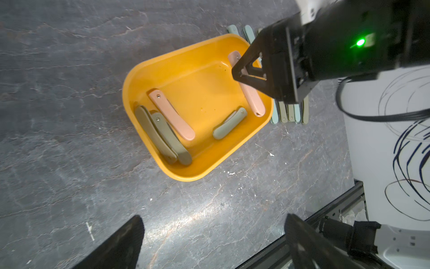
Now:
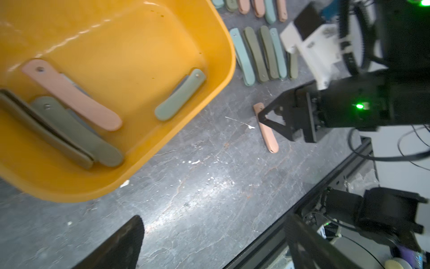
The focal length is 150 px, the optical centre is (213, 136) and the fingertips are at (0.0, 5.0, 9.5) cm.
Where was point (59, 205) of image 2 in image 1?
[148, 185]
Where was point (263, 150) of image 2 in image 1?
[278, 175]
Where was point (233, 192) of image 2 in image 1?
[254, 203]
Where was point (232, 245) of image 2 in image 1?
[249, 246]
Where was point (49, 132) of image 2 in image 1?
[158, 135]
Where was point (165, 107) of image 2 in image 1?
[220, 131]
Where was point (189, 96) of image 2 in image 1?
[235, 125]
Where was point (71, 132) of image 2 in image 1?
[168, 138]
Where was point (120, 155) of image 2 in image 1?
[191, 158]
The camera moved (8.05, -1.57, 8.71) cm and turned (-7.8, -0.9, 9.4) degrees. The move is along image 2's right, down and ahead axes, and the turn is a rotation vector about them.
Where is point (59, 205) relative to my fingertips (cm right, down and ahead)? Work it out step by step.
Match in image 1: (148, 185)
Lens distortion: small
With the camera's turn undone = (148, 185) rotated by (7.8, 0.9, -9.4) degrees = (160, 172)
Shift in x = 160 - 59 = 101 px
Pixels from centre = 160 - 213 = -53 px
Depth = (focal length * move right - pixels from centre * move ahead) / shift = (150 * 8.05 - (-53) * 8.71) / 101 = (1207.5 - (-461.63)) / 101 = 1669.13 / 101 = 16.5 cm
Right of the camera ≈ -16.9 cm
Down from the camera ≈ 7.1 cm
Offset = (right, down, depth) - fingertips = (-16.9, 7.1, 16.5) - (0.0, 5.0, 9.5) = (-16.9, 2.1, 7.0) cm
Between the fingers? no
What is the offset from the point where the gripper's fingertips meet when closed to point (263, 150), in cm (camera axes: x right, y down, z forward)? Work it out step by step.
Match in image 1: (278, 175)
Lens distortion: small
With the camera's turn undone = (278, 175) rotated by (7.8, 0.9, -9.4) degrees = (283, 143)
Shift in x = 283 - 263 = 20 px
Pixels from centre = 283 - 213 = 70 px
Depth = (focal length * move right - pixels from centre * move ahead) / shift = (150 * 8.05 - 70 * 8.71) / 20 = (1207.5 - 609.7) / 20 = 597.8 / 20 = 29.9 cm
Right of the camera = (x - centre x) * depth / focal length = (263 - 213) * 29.9 / 150 = 10.0 cm
Down from the camera = (y - centre y) * depth / focal length = (150 - 136) * 29.9 / 150 = 2.8 cm
Offset = (right, down, depth) - fingertips = (10.0, 2.8, 29.9) - (0.0, 5.0, 9.5) = (10.0, -2.2, 20.4) cm
Between the fingers? no
